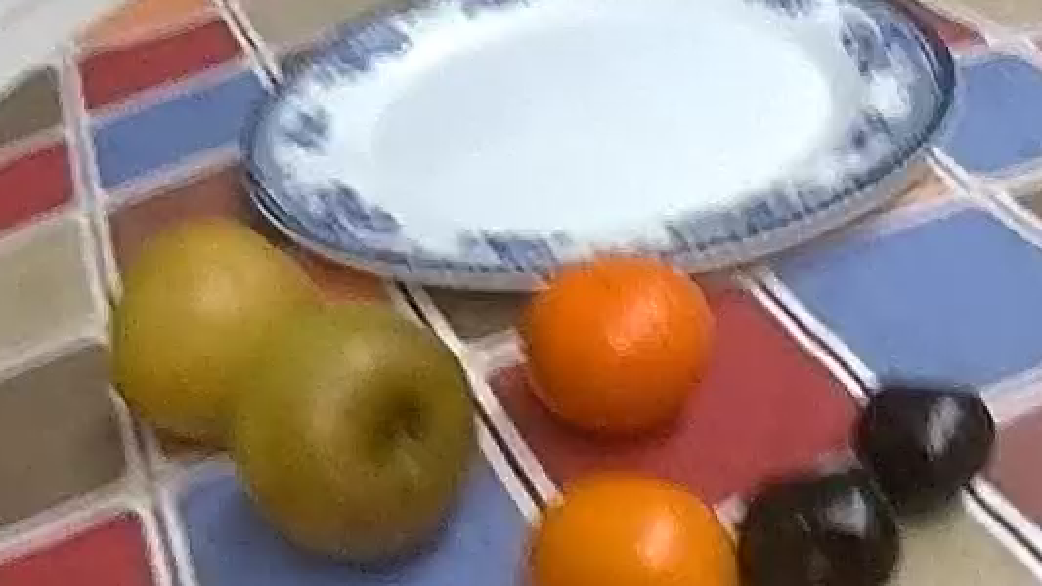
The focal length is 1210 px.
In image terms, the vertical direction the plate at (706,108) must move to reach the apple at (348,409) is down.
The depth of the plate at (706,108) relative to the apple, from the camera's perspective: farther.
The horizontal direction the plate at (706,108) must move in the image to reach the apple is left.
